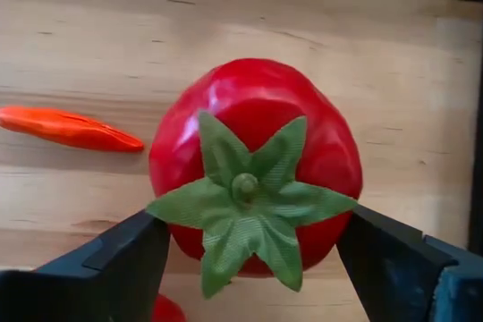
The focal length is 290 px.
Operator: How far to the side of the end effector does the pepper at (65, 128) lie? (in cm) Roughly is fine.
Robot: left by 8cm
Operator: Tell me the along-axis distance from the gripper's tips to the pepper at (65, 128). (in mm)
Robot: roughly 23mm
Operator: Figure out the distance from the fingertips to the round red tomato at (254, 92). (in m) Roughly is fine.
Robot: roughly 0.05m
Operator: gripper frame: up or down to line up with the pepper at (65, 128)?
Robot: up
